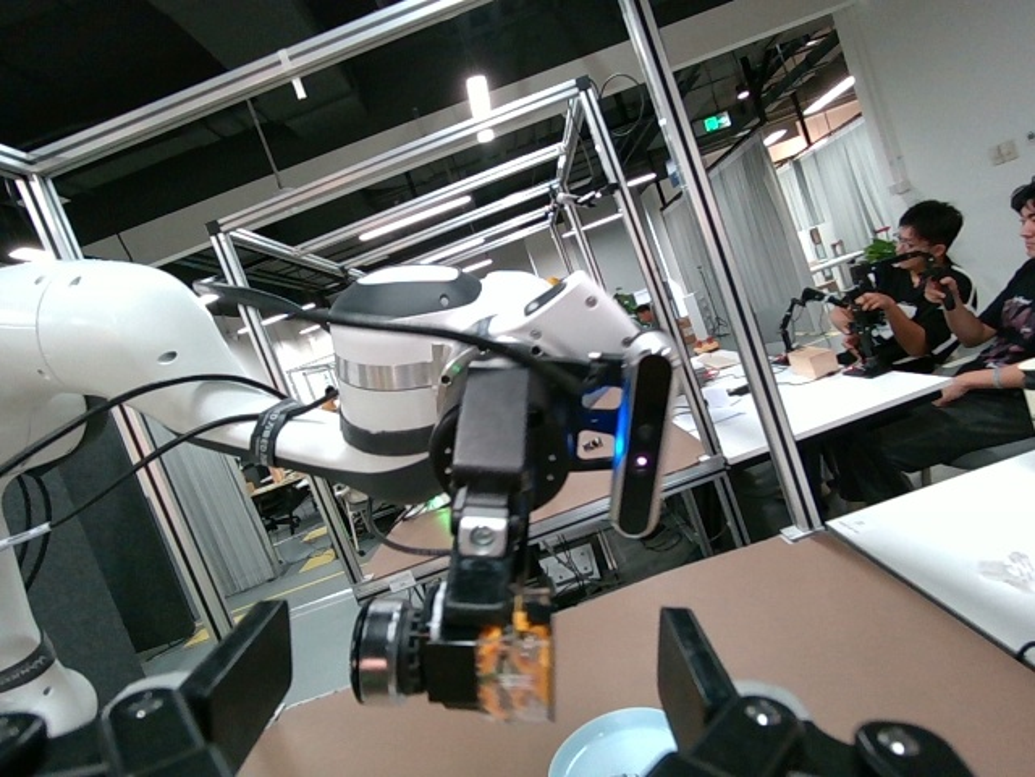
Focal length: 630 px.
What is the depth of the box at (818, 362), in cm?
269.4
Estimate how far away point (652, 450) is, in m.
0.298
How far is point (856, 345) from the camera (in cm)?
235.4
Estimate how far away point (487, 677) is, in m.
0.270
